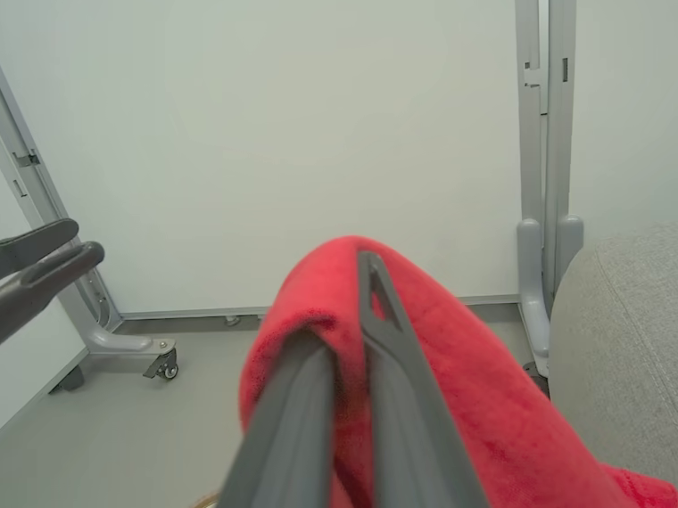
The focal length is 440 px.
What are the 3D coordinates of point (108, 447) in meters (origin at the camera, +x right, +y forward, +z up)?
(-0.430, 0.824, -0.362)

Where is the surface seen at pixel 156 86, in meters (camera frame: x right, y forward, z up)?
(-0.339, 0.786, 0.312)

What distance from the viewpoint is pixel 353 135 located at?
0.765 metres

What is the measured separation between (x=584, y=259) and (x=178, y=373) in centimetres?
82.7

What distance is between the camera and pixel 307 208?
851mm

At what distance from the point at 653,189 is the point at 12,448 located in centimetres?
127.6

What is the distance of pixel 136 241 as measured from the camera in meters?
0.973

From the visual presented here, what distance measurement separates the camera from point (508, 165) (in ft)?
2.420

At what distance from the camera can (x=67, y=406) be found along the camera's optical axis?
94.8cm

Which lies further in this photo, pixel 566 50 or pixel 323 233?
pixel 323 233

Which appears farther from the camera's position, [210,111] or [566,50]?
[210,111]

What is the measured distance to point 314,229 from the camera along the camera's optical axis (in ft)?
2.854

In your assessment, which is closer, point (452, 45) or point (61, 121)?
point (452, 45)

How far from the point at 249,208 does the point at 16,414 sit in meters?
0.584

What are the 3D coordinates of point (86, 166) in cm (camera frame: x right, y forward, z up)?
(-53.4, 90.4, 18.6)

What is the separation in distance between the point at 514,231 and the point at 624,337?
0.435m

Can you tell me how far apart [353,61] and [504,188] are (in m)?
0.339

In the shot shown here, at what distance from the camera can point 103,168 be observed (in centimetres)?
89.8

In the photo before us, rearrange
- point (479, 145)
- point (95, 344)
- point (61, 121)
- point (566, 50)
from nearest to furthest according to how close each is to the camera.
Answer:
point (566, 50) → point (479, 145) → point (61, 121) → point (95, 344)

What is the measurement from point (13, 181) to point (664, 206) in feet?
3.846

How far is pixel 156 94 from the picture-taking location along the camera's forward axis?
0.795m

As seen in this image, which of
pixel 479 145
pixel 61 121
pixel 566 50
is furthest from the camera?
pixel 61 121

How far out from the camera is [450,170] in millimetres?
761
